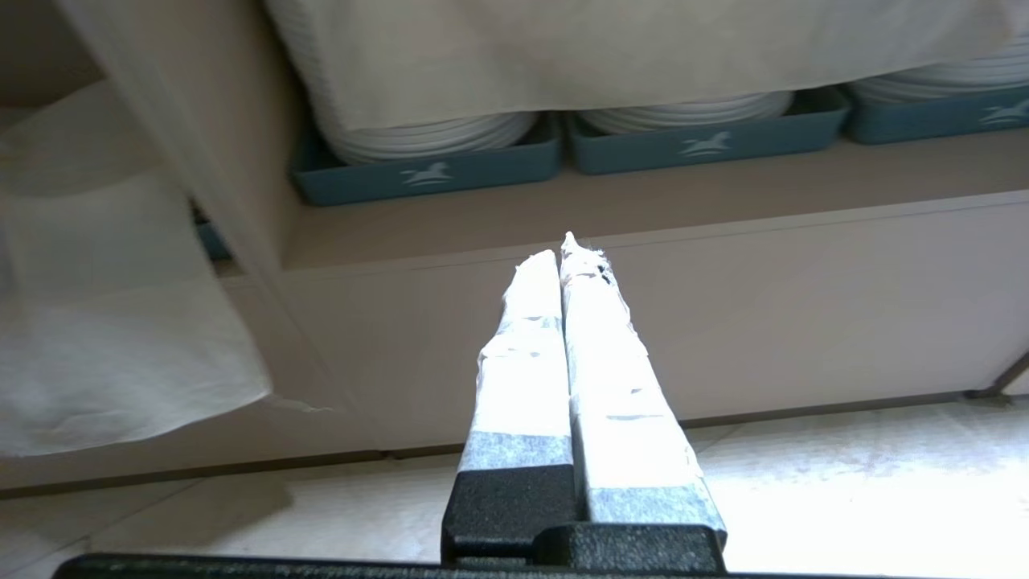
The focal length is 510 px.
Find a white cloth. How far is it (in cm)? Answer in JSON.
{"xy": [130, 360], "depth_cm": 47.2}
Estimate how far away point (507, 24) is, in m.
0.39
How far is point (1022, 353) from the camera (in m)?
0.65
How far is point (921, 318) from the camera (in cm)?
56.7
